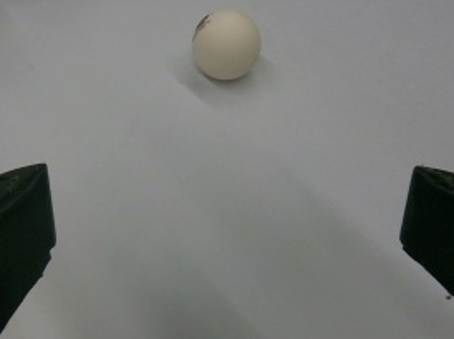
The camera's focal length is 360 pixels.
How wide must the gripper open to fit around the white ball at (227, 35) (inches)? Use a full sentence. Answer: To fit around the white ball at (227, 35), the fingers should spread 1.5 inches.
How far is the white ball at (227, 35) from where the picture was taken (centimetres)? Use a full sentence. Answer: Relative to the camera, the white ball at (227, 35) sits at a depth of 19.1 centimetres.
